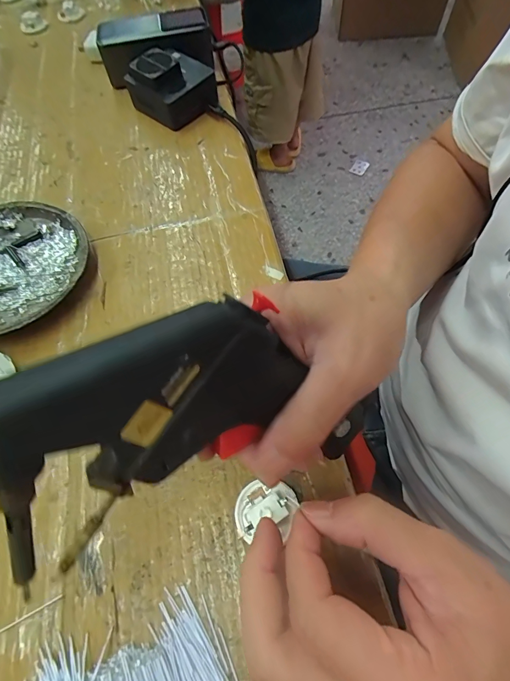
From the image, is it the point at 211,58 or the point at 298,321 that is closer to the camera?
the point at 298,321

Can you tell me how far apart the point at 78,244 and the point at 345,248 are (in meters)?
1.153

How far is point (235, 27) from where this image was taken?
1.917 metres

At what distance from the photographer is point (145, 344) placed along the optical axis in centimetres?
13.1

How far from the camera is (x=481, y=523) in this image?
0.886ft

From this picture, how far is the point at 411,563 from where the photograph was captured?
0.152 meters

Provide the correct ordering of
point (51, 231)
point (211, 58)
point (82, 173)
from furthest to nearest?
point (211, 58) > point (82, 173) > point (51, 231)

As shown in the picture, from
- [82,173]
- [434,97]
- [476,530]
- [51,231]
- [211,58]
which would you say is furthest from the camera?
[434,97]

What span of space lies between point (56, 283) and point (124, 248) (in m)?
0.065

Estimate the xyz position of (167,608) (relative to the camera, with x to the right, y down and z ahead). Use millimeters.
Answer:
(-49, 151, 202)

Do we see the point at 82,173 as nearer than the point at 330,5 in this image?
Yes

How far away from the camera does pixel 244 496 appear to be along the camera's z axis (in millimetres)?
224

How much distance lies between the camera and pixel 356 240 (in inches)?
54.01

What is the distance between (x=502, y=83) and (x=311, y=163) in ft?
4.842

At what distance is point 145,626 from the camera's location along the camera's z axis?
20.0 centimetres

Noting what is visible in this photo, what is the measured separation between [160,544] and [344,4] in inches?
115.28

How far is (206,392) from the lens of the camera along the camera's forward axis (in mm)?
146

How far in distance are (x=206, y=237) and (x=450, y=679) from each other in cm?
31.0

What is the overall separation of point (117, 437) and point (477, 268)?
0.259 meters

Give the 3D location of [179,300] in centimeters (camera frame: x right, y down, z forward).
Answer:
(-6.3, -3.3, 29.7)

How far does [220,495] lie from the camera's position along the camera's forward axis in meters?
0.228

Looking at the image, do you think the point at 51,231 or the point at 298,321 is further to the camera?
the point at 51,231

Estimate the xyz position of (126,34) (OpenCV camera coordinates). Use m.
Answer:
(-0.148, -0.351, 0.411)
